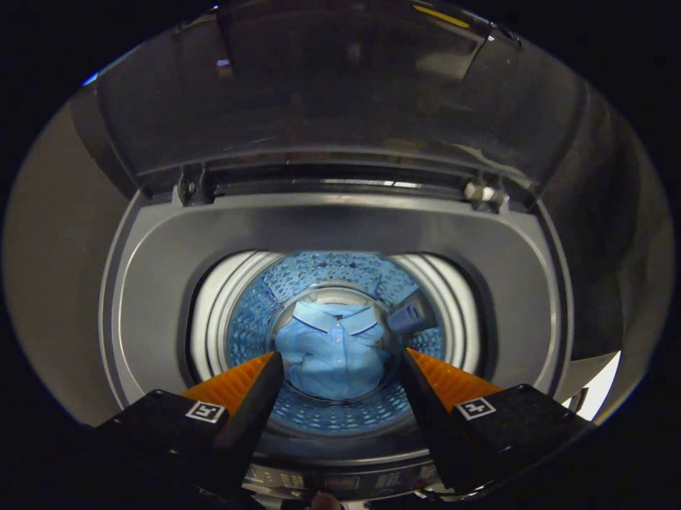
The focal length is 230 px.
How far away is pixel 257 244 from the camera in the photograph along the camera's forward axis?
18.7cm

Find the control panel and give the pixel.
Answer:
(336,482)

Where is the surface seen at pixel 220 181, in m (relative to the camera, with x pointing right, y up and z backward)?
(-0.092, 0.065, -0.153)

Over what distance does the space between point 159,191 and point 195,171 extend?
0.162 ft

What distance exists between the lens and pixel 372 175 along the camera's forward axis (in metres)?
0.157

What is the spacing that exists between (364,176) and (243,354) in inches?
8.44

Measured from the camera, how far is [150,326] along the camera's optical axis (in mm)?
136

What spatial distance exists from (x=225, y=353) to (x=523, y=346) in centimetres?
27.7

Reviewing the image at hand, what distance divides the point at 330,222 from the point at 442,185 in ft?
0.310

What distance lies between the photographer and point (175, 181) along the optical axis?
5.69 inches

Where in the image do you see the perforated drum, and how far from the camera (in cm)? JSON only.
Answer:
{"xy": [252, 319], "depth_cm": 20.8}

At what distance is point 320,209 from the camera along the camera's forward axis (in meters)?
0.152

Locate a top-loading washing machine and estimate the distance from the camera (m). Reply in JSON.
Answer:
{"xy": [166, 283], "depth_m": 0.158}

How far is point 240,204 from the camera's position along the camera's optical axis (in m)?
0.146

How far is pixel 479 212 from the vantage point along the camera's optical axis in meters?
0.153

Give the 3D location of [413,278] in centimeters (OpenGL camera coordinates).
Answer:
(7.0, -2.5, -21.5)

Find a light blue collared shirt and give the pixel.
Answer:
(333, 347)

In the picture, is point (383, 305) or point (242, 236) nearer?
point (242, 236)

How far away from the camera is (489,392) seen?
3.00 inches

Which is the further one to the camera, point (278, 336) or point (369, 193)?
point (278, 336)

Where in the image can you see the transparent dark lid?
(336, 92)

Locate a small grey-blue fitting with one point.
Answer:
(411, 315)
